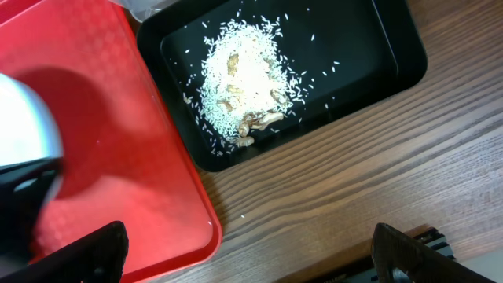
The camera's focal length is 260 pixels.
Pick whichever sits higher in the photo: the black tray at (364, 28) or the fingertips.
In the photo, the black tray at (364, 28) appears higher than the fingertips.
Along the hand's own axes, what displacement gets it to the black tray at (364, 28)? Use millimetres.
Relative to the gripper's fingertips, the black tray at (364, 28) is positioned 129 mm right, 68 mm up and 243 mm forward.
